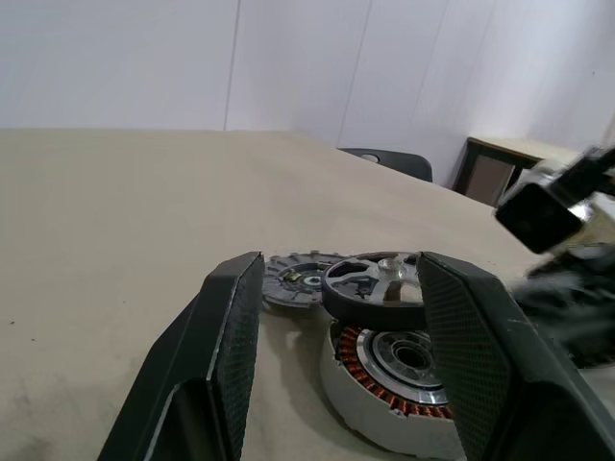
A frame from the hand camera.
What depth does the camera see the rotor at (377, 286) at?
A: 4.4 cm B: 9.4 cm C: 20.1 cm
C
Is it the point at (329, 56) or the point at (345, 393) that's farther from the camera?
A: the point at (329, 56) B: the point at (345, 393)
A
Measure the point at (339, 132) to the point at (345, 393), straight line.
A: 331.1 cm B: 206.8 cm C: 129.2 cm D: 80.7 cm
D
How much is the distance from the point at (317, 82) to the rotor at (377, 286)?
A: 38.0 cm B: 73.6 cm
B
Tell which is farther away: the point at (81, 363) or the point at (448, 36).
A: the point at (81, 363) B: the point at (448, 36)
B
